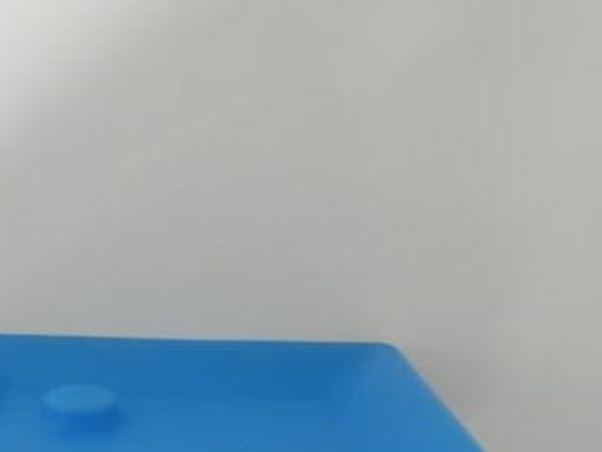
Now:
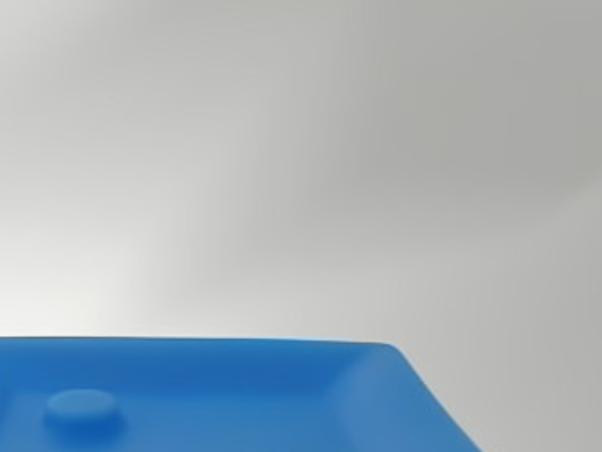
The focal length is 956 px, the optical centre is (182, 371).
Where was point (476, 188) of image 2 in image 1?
out of view
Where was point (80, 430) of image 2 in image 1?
moved
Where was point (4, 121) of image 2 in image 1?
out of view
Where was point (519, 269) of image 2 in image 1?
out of view
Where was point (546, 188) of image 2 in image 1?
out of view
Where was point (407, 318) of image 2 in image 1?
out of view
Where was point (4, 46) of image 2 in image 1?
out of view
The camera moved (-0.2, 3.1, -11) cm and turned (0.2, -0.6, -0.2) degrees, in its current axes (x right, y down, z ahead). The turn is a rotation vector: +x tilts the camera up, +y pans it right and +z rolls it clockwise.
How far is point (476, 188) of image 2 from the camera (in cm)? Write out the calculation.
In image 1: out of view, so can't triangulate
Depth by eye ≈ 21.8 cm
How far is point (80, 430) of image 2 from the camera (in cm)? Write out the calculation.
In image 1: it moved, so can't triangulate
Depth by eye ≈ 8.9 cm
